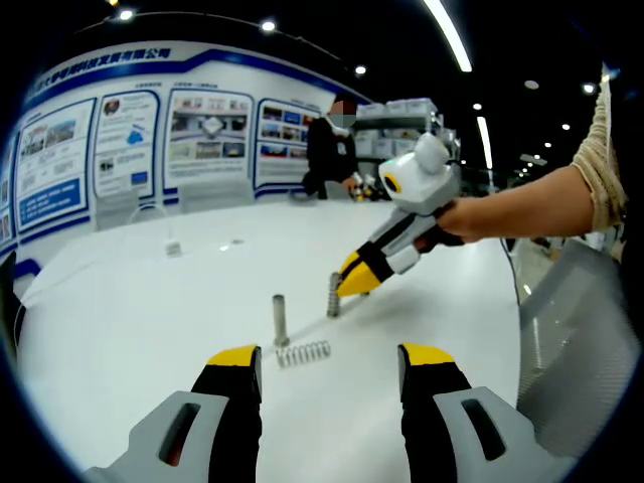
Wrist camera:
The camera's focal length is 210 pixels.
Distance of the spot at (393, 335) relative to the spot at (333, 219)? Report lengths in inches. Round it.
25
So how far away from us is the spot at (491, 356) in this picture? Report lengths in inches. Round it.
7
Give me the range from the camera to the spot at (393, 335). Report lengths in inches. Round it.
9
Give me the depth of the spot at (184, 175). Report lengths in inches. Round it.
66
